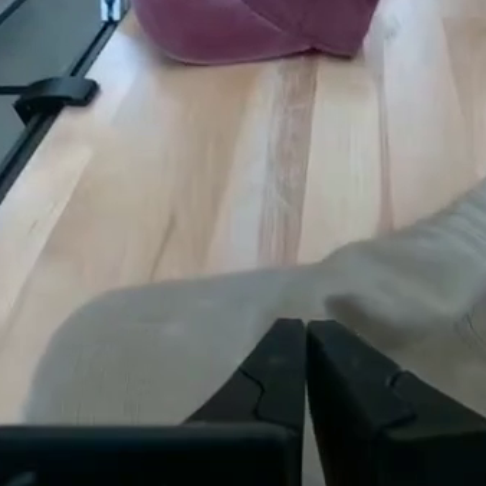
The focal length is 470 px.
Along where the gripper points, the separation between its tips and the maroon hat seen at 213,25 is 29 centimeters.
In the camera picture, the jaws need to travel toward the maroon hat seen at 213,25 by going up.
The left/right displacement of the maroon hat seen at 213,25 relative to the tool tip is 5 centimeters to the left.
